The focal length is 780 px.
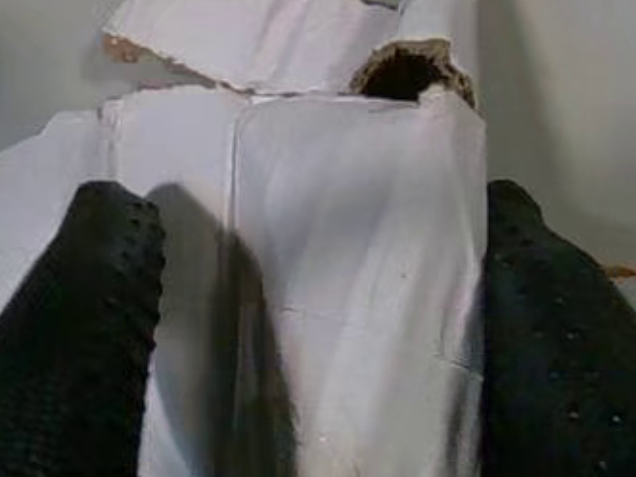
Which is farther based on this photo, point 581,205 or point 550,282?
point 581,205

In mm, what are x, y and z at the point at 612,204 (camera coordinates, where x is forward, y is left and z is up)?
(97, -35, 4)

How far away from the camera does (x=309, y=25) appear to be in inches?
4.37

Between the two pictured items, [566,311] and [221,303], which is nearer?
[566,311]

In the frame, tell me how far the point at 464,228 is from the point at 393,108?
0.018 meters

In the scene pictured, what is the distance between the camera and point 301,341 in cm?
8.0

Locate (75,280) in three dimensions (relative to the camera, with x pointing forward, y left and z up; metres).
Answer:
(0.073, 0.023, -0.004)

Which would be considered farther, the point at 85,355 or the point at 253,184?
the point at 253,184

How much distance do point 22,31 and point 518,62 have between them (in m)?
0.074

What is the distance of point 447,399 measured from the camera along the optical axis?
0.252 ft

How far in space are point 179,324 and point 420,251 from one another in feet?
0.124

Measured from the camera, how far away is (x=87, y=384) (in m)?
0.066

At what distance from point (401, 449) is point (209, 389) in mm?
31

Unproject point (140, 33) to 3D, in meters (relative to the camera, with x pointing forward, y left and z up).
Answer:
(0.114, 0.027, 0.031)

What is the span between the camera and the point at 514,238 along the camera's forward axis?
82 millimetres

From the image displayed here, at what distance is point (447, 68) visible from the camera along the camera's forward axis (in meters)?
0.095

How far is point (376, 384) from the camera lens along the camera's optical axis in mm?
76

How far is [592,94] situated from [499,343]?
1.62 inches

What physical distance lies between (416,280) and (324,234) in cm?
1.1

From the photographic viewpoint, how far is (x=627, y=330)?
0.231 ft

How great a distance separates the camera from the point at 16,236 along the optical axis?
111 mm
